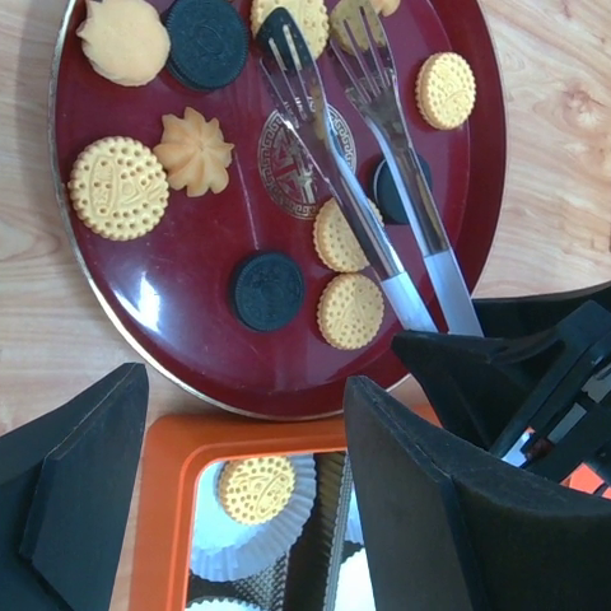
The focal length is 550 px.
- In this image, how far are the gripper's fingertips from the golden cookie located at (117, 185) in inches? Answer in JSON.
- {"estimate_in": 5.9}
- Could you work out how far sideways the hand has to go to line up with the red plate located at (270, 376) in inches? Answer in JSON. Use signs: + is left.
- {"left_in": -0.5}
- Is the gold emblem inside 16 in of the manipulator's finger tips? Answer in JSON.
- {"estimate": true}
